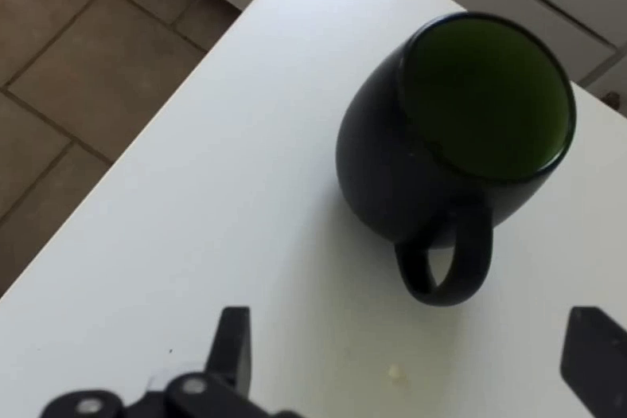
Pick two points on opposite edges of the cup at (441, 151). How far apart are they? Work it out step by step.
True size ≈ 12.2 cm
Edge pixels: (386, 238), (522, 28)
Size in pixels = √((522 - 386)² + (238 - 28)²) = 250 px
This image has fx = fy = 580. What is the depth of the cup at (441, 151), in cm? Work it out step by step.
Depth = focal length · true size / size in pixels = 580 · 12.2 / 250 = 28.3 cm
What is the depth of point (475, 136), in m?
0.27
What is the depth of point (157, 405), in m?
0.12
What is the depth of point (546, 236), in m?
0.38
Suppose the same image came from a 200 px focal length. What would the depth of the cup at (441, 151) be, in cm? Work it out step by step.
Depth = focal length · true size / size in pixels = 200 · 12.2 / 250 = 9.8 cm
